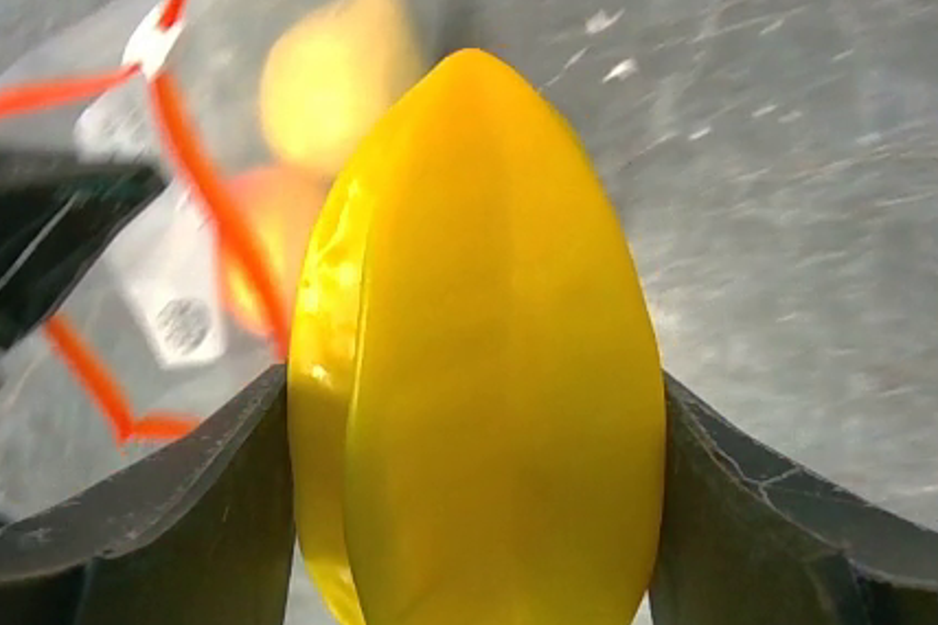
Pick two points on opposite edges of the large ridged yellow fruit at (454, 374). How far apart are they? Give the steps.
Actual size ≈ 5.2 cm
Edges: (290, 387), (659, 360)
Apparent size = √((659 - 290)² + (387 - 360)²) = 370 px
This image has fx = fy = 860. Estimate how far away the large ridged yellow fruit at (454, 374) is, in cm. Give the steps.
Depth = focal length · actual size / apparent size = 860 · 5.2 / 370 = 12.1 cm
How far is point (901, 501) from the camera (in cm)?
30.6
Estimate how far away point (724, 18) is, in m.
0.34
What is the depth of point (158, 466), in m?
0.10
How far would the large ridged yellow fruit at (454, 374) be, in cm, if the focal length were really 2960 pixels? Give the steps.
Depth = focal length · actual size / apparent size = 2960 · 5.2 / 370 = 41.6 cm
